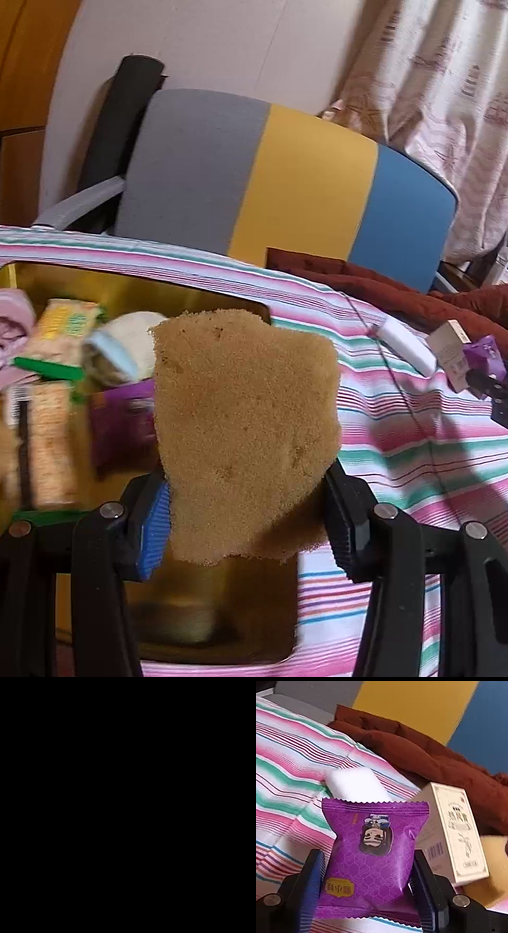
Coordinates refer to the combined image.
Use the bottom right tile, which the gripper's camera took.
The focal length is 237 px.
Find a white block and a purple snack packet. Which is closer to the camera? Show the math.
White block: pixel (359, 785), depth ≈ 25.5 cm
Purple snack packet: pixel (375, 855), depth ≈ 10.2 cm
Comparison: 10.2 < 25.5
Closer: purple snack packet
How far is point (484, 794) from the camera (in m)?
0.277
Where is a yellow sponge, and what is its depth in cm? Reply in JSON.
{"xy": [499, 878], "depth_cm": 19.1}
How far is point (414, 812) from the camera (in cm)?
11.7
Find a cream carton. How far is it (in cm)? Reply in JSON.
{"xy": [458, 830], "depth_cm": 20.0}
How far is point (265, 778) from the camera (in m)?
0.250
